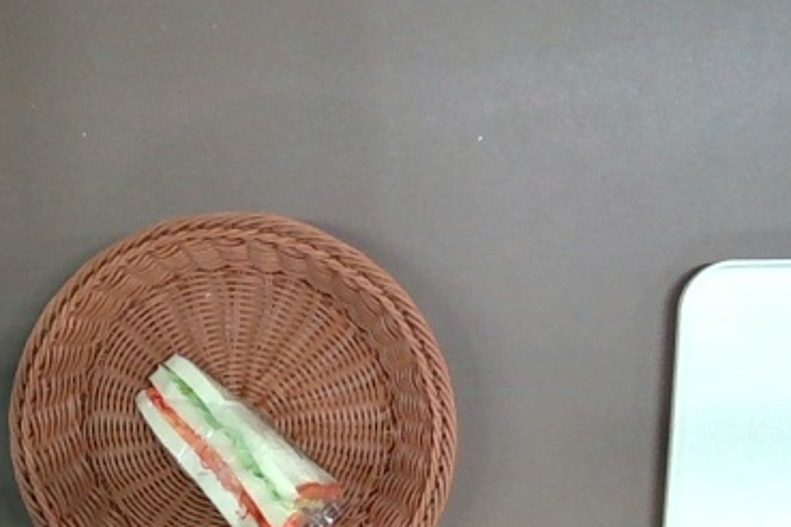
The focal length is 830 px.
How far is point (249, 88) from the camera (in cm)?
55.5
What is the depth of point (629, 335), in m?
0.585
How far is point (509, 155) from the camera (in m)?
0.562
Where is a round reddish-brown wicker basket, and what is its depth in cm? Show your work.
Position in the image: (281, 309)
Edge pixels: (11, 428), (455, 428)
Size in pixels = 455 - 11 = 444 px
Actual size ≈ 29.0 cm
Depth = focal length * actual size / size in pixels = 830 * 29.0 / 444 = 54.2 cm
